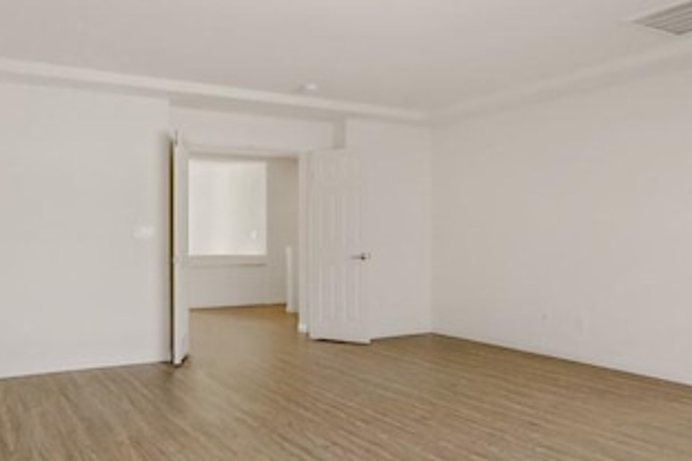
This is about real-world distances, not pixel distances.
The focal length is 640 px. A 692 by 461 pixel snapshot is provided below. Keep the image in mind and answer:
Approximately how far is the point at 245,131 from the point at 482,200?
2.72 metres

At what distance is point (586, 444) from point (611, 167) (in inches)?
115

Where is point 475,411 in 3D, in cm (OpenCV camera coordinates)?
(90, 124, 430)

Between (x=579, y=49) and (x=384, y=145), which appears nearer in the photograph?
(x=579, y=49)

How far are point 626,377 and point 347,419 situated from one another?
2596mm

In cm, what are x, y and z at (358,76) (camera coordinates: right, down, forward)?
(12, -137, 568)

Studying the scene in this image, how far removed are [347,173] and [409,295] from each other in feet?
5.56

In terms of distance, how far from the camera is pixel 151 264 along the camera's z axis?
616 cm

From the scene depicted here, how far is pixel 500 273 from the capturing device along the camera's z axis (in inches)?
269

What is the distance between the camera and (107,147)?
598 centimetres

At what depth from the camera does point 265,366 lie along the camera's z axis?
5849 mm

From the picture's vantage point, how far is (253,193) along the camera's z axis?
11251 mm

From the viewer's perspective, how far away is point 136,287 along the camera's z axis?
6079mm

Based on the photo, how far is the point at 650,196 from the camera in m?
5.29

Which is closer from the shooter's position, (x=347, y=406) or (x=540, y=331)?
(x=347, y=406)

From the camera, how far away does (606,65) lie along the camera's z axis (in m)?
5.12

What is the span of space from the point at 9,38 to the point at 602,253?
5.05 meters

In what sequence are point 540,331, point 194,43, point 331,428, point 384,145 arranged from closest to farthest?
point 331,428 < point 194,43 < point 540,331 < point 384,145

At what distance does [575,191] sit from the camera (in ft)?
19.6

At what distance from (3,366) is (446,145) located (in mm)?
5091

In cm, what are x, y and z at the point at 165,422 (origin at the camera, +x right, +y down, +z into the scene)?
(-114, 123, 412)

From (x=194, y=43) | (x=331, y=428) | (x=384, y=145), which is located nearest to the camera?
(x=331, y=428)

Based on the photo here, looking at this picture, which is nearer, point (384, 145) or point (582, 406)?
point (582, 406)
